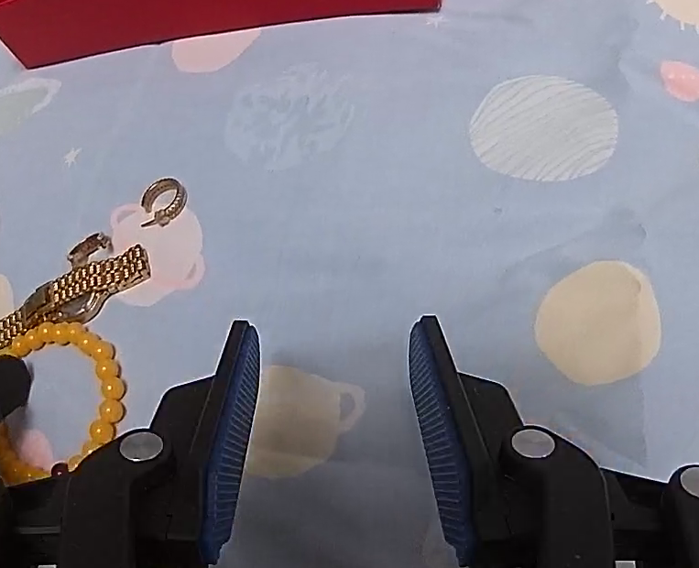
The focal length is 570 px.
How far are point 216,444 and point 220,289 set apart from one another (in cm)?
9.7

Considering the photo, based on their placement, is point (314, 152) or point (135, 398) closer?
point (135, 398)

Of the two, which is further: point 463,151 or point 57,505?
point 463,151

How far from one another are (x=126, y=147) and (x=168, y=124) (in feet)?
0.07

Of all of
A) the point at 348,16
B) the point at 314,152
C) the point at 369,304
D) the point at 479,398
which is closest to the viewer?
the point at 479,398

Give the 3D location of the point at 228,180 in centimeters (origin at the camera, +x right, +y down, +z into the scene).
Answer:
(-4.3, -3.7, 19.7)

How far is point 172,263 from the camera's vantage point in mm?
188

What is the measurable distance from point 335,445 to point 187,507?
77 mm

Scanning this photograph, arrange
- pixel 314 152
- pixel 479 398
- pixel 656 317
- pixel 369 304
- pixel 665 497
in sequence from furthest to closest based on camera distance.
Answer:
pixel 314 152 → pixel 369 304 → pixel 656 317 → pixel 479 398 → pixel 665 497

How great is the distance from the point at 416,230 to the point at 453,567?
96mm

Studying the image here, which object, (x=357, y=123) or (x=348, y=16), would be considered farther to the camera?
(x=348, y=16)

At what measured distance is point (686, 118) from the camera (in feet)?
0.51

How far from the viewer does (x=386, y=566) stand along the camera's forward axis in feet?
0.43

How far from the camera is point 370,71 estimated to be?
20.2 centimetres

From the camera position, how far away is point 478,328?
0.15 metres

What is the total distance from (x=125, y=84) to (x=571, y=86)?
7.70 inches

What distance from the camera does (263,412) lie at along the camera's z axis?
0.515 ft

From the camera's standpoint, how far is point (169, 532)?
70 millimetres

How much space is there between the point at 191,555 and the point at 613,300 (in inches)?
4.78

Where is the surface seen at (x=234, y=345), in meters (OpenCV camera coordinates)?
(-0.023, 0.013, 0.114)

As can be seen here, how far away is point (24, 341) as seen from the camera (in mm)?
189

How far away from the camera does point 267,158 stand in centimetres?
19.6

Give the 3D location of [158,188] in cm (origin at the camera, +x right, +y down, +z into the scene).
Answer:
(-7.2, -3.5, 20.5)
